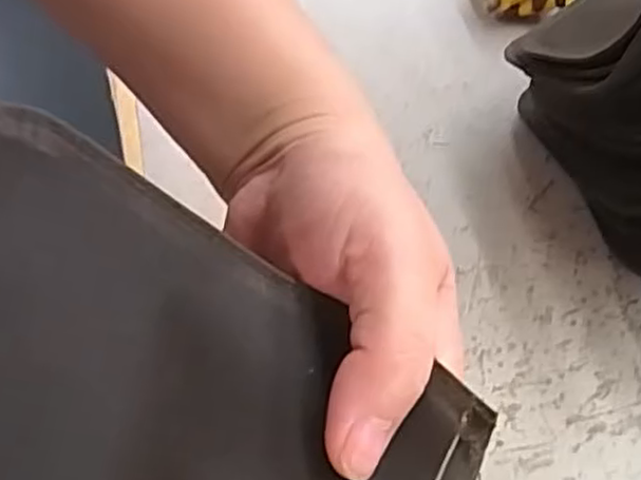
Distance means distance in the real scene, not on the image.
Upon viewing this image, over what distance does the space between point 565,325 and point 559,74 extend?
4.28 inches

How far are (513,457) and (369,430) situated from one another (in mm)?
142

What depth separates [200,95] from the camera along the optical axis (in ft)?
0.834

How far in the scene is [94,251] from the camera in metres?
0.182

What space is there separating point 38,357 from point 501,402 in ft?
0.628

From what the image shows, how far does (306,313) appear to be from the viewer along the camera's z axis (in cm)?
19.3

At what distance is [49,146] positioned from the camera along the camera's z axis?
0.590ft

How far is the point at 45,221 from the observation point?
0.177 m

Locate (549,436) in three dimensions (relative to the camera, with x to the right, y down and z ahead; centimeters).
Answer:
(9.3, 8.0, 28.8)

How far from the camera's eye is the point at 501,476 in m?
0.283

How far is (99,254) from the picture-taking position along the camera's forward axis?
18.3 centimetres

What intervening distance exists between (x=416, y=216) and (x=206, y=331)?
0.060 meters

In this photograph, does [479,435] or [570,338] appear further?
[570,338]

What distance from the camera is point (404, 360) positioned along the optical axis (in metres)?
0.167

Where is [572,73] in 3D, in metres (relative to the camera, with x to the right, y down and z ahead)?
(0.107, -0.070, 0.307)

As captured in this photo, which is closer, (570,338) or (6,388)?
(6,388)

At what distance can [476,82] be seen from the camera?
40.0cm

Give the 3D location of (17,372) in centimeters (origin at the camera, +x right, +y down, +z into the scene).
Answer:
(-6.7, 3.0, 17.2)

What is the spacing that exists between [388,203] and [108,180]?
68 mm

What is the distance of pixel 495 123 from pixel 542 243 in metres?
0.078
